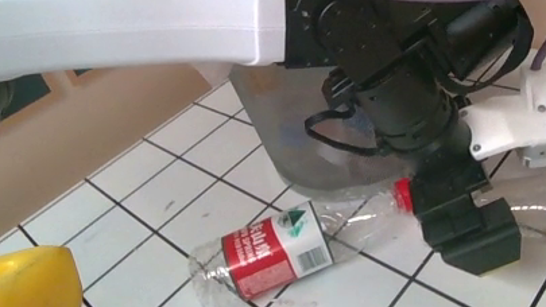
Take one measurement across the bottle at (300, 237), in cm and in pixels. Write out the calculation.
True span ≈ 6.0 cm
Opposite edges: (288, 210), (316, 270)
Span in pixels = √((316 - 288)² + (270 - 210)²) = 66 px
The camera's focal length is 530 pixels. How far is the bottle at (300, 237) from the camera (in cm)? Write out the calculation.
Depth = focal length · true span / span in pixels = 530 · 6.0 / 66 = 48.2 cm
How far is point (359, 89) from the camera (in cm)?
33.5
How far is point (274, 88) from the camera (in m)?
0.517
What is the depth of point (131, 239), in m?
0.625
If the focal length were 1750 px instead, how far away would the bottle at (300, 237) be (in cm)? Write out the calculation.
Depth = focal length · true span / span in pixels = 1750 · 6.0 / 66 = 159.1 cm
